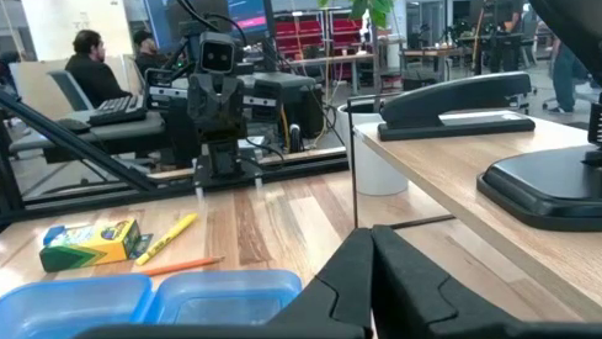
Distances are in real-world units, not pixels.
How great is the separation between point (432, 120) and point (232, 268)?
0.283m

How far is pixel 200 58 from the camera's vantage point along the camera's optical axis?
1.863ft

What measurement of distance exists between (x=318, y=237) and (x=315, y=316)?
0.474 metres

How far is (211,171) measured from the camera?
2.497 ft

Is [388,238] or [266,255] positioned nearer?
[388,238]

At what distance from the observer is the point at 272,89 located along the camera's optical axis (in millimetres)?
615

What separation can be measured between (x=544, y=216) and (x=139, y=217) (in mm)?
612

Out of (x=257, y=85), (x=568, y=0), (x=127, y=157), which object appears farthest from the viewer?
(x=127, y=157)

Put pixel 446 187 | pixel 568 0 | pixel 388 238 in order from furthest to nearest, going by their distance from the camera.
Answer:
pixel 446 187 > pixel 568 0 > pixel 388 238

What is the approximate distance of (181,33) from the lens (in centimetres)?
62.7

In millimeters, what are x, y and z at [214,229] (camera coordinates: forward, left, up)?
(588, 123, -87)

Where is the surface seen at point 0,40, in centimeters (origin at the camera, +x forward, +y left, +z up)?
(411.7, 290.9, 125.4)

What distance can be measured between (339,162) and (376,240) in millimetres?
692

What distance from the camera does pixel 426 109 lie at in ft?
1.284

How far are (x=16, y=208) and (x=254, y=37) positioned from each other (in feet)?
2.653

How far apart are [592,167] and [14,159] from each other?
2.833 feet

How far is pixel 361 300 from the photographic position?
66mm

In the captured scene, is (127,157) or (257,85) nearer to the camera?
(257,85)

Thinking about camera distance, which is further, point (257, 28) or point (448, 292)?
point (257, 28)

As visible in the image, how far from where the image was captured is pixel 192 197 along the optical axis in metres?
0.730

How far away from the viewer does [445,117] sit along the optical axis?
41.0 cm

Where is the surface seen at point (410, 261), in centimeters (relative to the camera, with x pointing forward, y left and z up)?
(8.0, -2.3, -1.9)

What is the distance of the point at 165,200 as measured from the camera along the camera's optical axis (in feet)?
2.400
